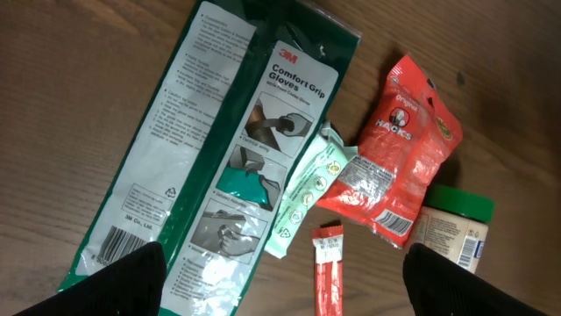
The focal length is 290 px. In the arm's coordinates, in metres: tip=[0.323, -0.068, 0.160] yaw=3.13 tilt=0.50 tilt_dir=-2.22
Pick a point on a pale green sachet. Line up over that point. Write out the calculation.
Pale green sachet: pixel (307, 188)
Where the gripper would land: (226, 189)
Gap right in the image ≈ 0.071 m
Gap up in the image ≈ -0.002 m
Image right, in the arm's axes = (cos(yaw), sin(yaw)) = (cos(3.13), sin(3.13)) = (-1.000, 0.012)
Image up, in the arm's axes = (-sin(yaw), cos(yaw)) = (-0.012, -1.000)
Move = gap right · image right + gap up · image up = 0.071 · (-1.000, 0.012) + (-0.002) · (-0.012, -1.000) = (-0.071, 0.003) m
New position = tip + move = (0.323, -0.068) + (-0.071, 0.003) = (0.252, -0.065) m
Length of the move = √((-0.071)² + 0.003²) = 0.071 m
Lined up before the move (within 0.02 m)? 0.071 ≥ 0.02, so no
